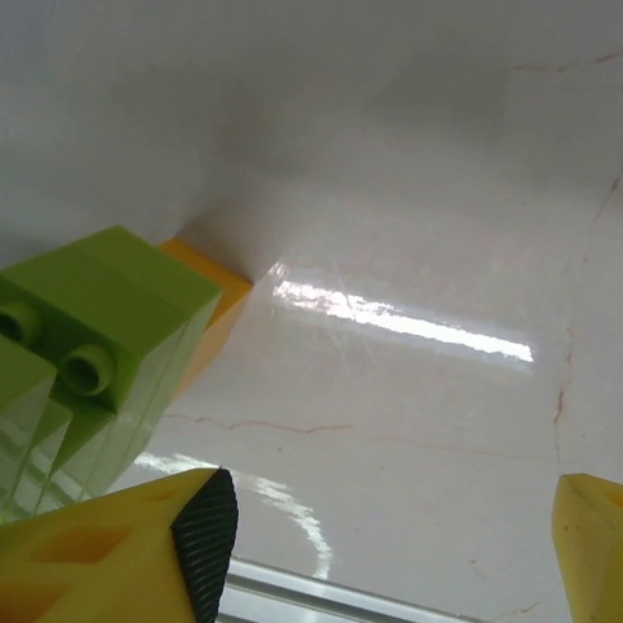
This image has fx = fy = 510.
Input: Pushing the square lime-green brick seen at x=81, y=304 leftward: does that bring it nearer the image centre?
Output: No.
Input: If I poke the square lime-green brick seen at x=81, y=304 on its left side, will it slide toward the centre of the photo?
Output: Yes.
